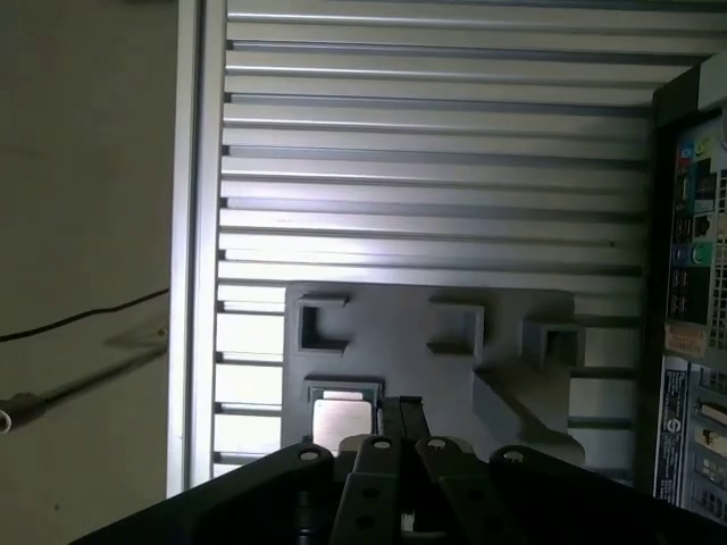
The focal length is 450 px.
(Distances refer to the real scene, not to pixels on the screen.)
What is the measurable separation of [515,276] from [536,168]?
0.083m

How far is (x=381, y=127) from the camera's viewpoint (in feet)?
1.113

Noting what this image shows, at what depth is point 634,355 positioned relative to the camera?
34.1 cm

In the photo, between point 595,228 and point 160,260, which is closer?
point 595,228

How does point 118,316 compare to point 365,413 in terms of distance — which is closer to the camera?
point 365,413

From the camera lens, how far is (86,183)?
3.836 ft

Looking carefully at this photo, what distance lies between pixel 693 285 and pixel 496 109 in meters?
0.182

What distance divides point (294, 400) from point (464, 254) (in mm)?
169

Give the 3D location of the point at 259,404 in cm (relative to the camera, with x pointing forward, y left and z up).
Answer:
(34.9, 8.2, -9.9)

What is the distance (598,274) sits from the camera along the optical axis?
0.340m

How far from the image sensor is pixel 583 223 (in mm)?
338

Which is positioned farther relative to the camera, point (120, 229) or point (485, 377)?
point (120, 229)

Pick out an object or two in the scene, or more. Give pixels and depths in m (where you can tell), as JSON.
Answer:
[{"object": "cable", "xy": [80, 317]}, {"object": "cpu", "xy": [342, 419], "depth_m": 0.325}]

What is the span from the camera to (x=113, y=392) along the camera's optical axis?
3.881 feet

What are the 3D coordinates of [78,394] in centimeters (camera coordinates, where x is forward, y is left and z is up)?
(54.4, 35.0, -14.3)

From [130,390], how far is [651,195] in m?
1.245

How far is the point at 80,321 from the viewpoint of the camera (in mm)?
1183

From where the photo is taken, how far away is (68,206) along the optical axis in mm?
1173
